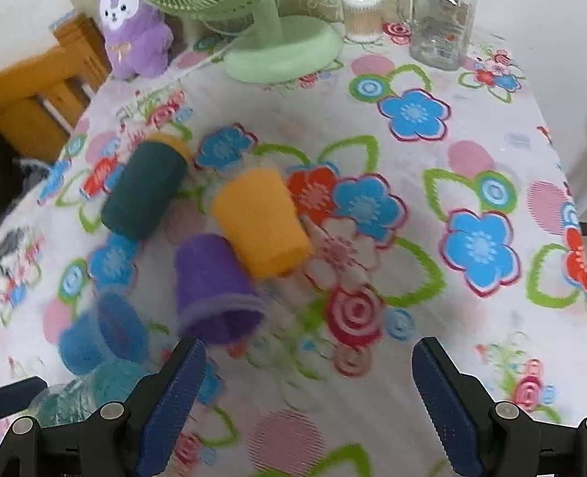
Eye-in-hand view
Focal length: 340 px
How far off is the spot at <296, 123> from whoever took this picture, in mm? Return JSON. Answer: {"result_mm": 370}
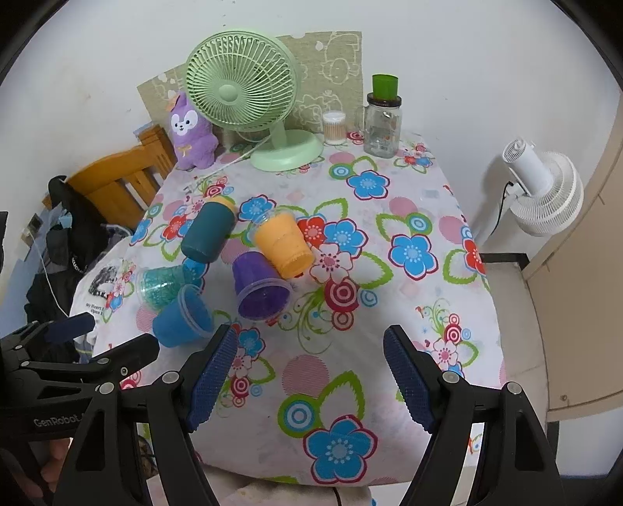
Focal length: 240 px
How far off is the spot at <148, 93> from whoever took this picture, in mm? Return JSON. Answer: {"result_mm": 423}
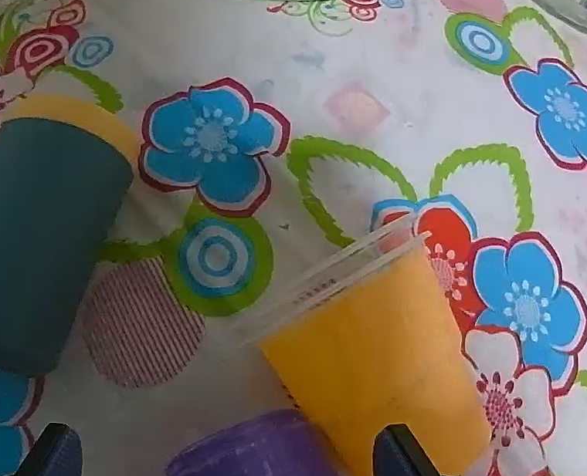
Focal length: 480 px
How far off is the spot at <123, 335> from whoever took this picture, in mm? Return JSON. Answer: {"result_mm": 190}
